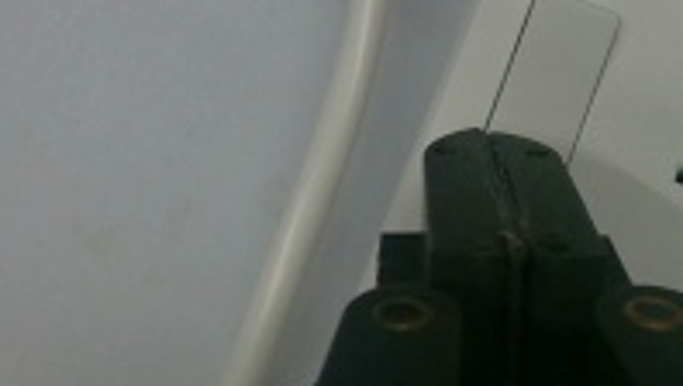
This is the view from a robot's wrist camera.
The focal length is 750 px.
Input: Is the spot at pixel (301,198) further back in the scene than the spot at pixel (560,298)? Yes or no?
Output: Yes
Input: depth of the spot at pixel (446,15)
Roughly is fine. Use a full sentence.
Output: The spot at pixel (446,15) is at a depth of 0.14 m.
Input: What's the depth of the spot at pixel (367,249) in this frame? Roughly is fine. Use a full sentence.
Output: The distance between the lens and the spot at pixel (367,249) is 0.14 m.
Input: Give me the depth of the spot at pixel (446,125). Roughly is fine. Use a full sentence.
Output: Seen from the camera, the spot at pixel (446,125) lies at a depth of 0.12 m.
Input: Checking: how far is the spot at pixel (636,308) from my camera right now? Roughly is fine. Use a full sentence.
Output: The distance between the lens and the spot at pixel (636,308) is 0.07 m.
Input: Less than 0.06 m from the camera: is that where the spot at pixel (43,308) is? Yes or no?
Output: No
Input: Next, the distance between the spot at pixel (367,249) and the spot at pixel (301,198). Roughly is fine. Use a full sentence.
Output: The spot at pixel (367,249) and the spot at pixel (301,198) sit about 0.02 m from each other.
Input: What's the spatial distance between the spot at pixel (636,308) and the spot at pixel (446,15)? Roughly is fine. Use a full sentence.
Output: The real-world distance between the spot at pixel (636,308) and the spot at pixel (446,15) is approximately 0.09 m.
